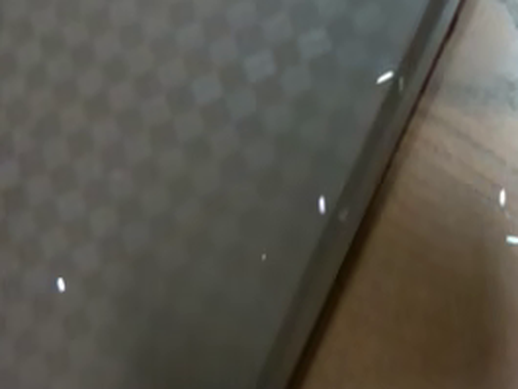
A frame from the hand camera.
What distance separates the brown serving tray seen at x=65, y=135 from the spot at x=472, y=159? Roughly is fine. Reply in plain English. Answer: Going straight from the brown serving tray seen at x=65, y=135 to the spot at x=472, y=159 covers 177 millimeters.
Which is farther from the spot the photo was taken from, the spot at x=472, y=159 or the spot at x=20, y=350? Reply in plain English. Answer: As for the spot at x=472, y=159 and the spot at x=20, y=350, the farther away is the spot at x=20, y=350.
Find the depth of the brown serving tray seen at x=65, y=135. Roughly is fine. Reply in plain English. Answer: The distance between the lens and the brown serving tray seen at x=65, y=135 is 298 millimeters.
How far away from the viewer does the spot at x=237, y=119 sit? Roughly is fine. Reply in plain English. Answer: Relative to the camera, the spot at x=237, y=119 sits at a depth of 270 millimeters.
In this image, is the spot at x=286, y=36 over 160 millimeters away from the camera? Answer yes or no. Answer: Yes.
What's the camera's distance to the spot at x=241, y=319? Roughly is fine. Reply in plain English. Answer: In this image, the depth of the spot at x=241, y=319 is roughly 261 millimeters.
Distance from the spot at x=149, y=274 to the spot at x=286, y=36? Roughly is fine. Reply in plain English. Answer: Taking depth into account, the spot at x=286, y=36 and the spot at x=149, y=274 are 114 millimeters apart.
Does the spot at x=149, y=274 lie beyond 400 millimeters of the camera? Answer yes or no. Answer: No.
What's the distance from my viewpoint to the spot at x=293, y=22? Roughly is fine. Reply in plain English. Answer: From the viewpoint of this photo, the spot at x=293, y=22 is 266 millimeters away.
